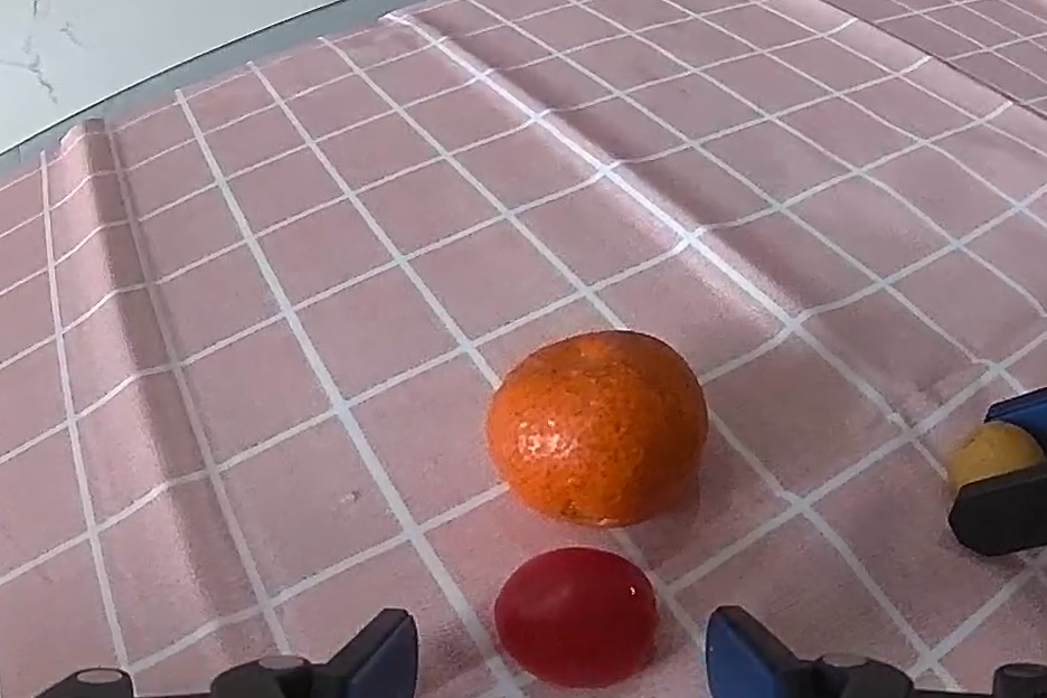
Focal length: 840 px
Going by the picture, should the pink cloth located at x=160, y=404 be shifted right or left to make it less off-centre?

right

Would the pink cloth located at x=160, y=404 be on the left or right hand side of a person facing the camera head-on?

right

